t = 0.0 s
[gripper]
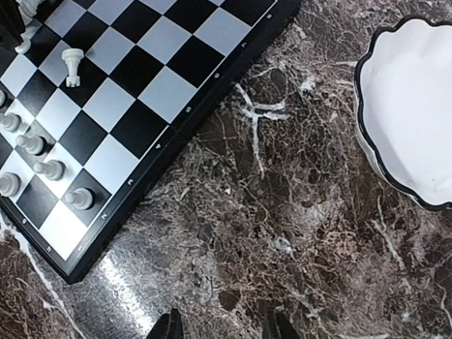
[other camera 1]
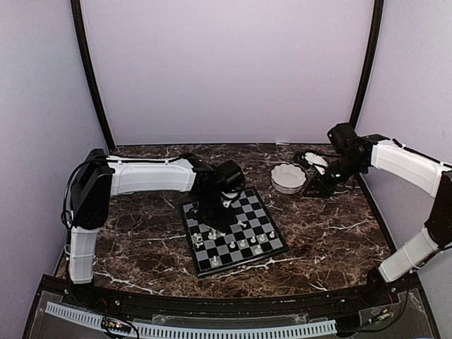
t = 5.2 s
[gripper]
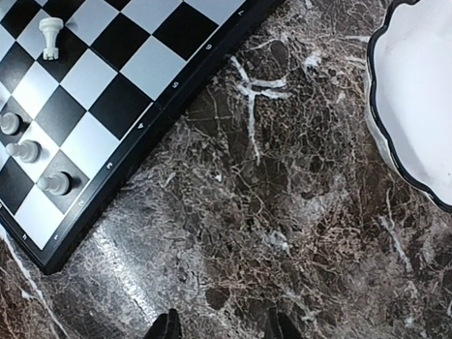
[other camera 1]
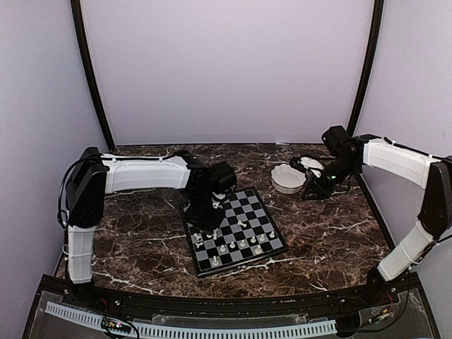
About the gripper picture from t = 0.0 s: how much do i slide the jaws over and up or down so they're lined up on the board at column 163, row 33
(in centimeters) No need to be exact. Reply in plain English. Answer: 5 centimeters left and 7 centimeters up should do it.
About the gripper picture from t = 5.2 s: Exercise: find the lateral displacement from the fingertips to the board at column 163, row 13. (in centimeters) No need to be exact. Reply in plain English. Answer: Roughly 4 centimeters left.
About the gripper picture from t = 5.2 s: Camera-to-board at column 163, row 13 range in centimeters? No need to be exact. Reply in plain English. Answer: Somewhere near 20 centimeters.
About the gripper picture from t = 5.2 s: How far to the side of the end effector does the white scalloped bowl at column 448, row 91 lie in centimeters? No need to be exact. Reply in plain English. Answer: I'd say 16 centimeters right.
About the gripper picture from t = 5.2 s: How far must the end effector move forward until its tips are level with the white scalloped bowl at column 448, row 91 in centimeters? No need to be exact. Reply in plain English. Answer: 13 centimeters more.
